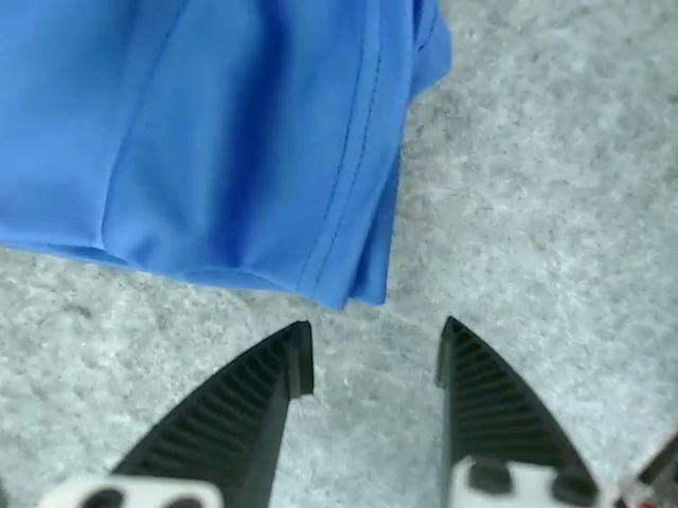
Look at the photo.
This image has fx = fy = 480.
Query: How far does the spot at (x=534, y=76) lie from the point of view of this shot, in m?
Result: 0.151m.
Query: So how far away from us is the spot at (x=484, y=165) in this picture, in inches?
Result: Estimated at 6.3in.
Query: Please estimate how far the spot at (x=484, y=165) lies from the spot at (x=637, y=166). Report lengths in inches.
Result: They're about 2.0in apart.
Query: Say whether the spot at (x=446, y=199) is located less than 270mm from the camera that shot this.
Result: yes
